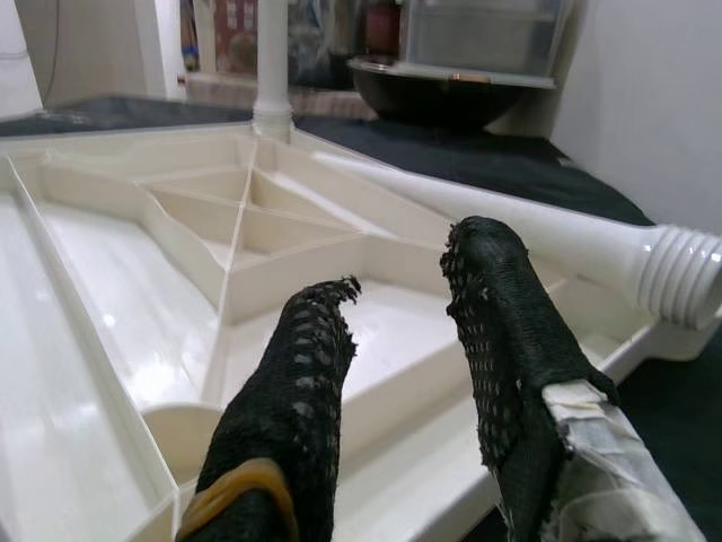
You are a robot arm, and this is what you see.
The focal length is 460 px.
Q: nearer the camera? the surface at (x=510, y=356) or the surface at (x=454, y=268)
A: The closer one is the surface at (x=510, y=356).
Q: What's the depth of the surface at (x=243, y=134) in this frame?
A: Depth: 17.4 inches.
Q: Depth reading at the surface at (x=518, y=408)?
A: Maybe 2.4 inches.
Q: Quick sanity check: the surface at (x=551, y=318) more than 1.6 inches out from the camera?
A: yes
